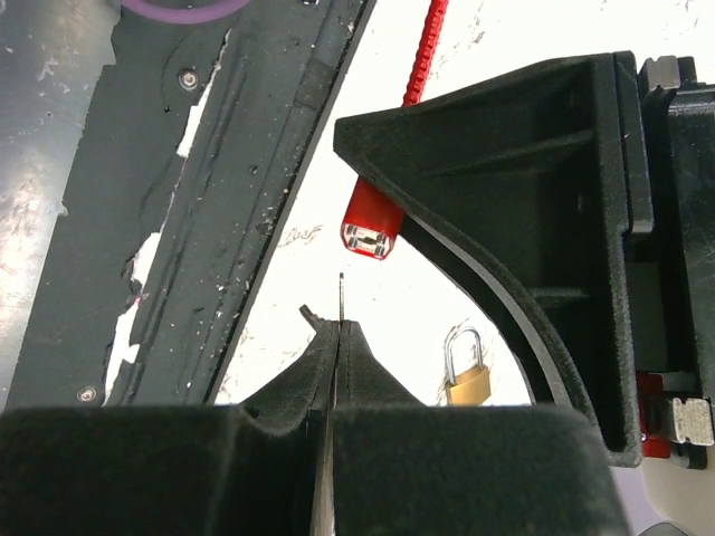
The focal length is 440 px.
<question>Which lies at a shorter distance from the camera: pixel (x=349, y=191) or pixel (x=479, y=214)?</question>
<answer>Pixel (x=479, y=214).</answer>
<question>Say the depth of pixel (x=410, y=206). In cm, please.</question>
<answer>Roughly 13 centimeters.</answer>
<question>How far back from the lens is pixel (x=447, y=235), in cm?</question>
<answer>Roughly 12 centimeters.</answer>
